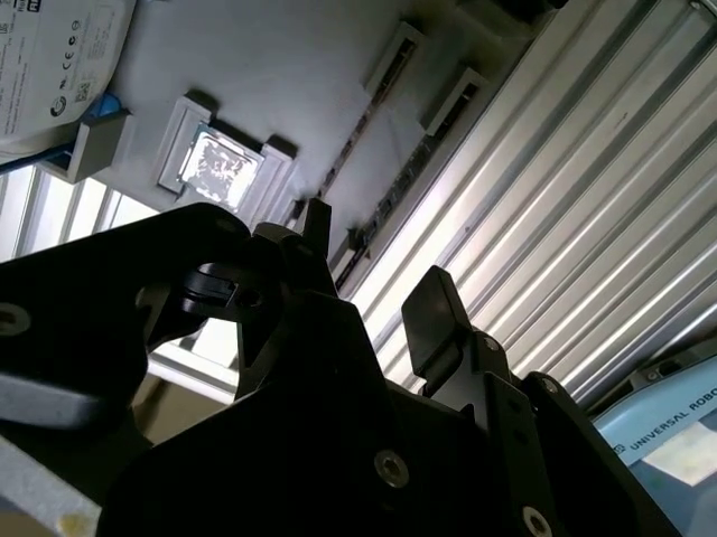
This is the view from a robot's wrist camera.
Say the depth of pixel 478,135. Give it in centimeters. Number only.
24.7
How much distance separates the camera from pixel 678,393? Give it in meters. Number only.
0.292
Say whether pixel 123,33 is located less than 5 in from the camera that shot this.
no
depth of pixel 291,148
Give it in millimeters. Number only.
244
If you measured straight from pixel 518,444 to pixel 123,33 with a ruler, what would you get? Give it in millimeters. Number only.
240
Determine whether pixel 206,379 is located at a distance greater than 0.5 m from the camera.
no
